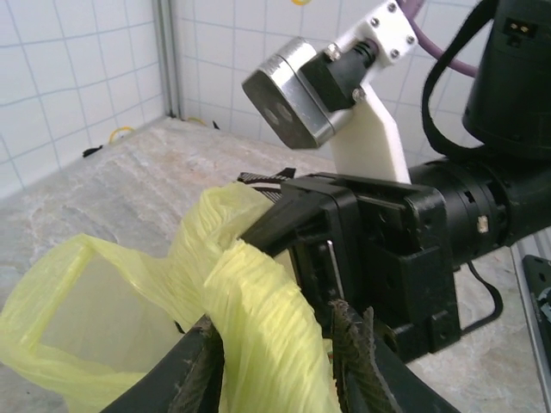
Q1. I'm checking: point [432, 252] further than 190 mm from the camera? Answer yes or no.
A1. No

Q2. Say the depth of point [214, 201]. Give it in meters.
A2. Approx. 0.159 m

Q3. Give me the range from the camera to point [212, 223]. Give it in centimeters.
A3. Approx. 14.8 cm

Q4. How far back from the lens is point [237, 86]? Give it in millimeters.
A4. Approx. 752 mm

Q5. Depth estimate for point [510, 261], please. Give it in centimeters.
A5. Approx. 48.0 cm

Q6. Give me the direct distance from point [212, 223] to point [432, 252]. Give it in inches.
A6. Approx. 3.5 in

